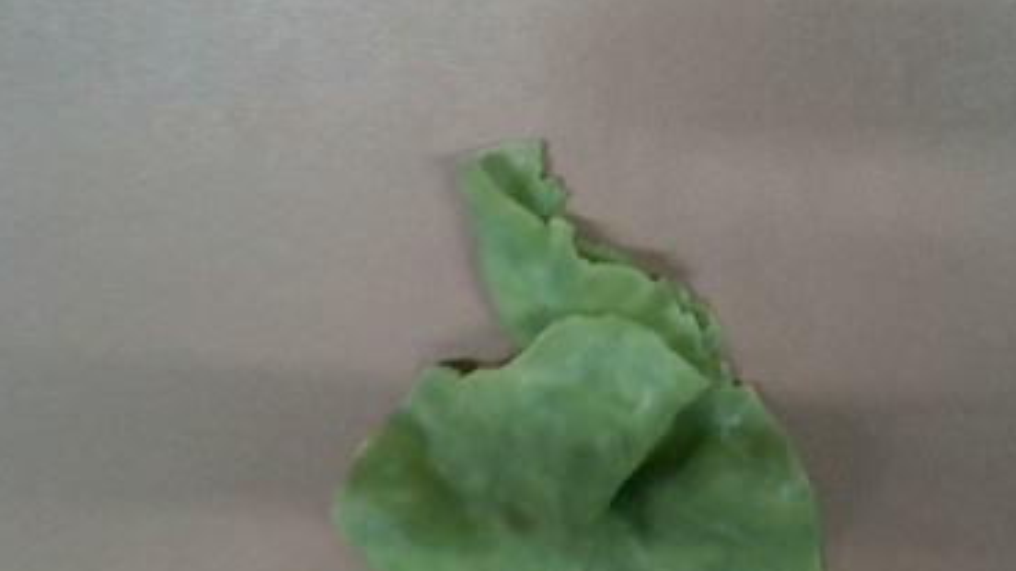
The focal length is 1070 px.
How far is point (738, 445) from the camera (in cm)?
23.1
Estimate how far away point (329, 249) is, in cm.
23.0
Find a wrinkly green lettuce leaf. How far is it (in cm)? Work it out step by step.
Location: (586, 514)
Endpoints: (410, 396), (815, 550)
Apparent size = sqrt((815 - 410)^2 + (550 - 396)^2) = 433 px
Actual size ≈ 9.6 cm
Depth = focal length * actual size / apparent size = 1070 * 9.6 / 433 = 23.7 cm
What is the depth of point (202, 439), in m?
0.24
